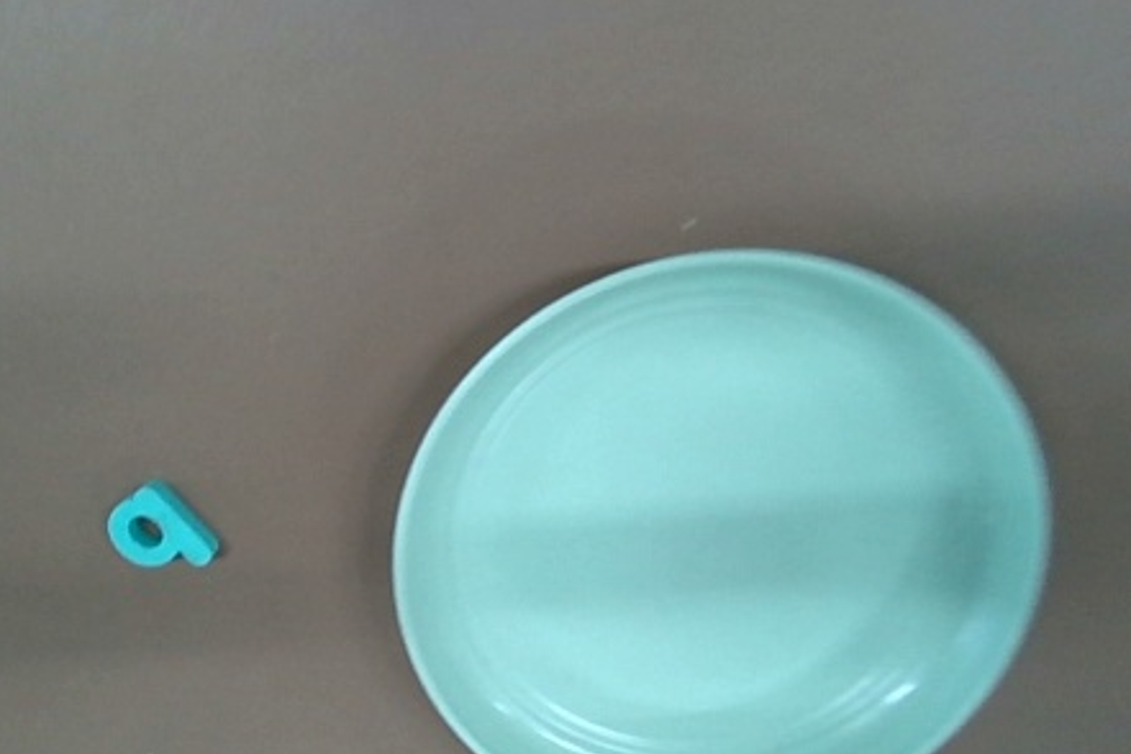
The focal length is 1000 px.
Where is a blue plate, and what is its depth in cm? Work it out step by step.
Pixel: (724, 519)
Edge pixels: (397, 588), (1047, 495)
Size in pixels = sqrt((1047 - 397)**2 + (588 - 495)**2) = 657 px
True size ~ 19.7 cm
Depth = focal length * true size / size in pixels = 1000 * 19.7 / 657 = 30.0 cm
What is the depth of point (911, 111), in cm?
27.7
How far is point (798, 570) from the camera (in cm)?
32.8
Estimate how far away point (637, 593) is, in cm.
33.1
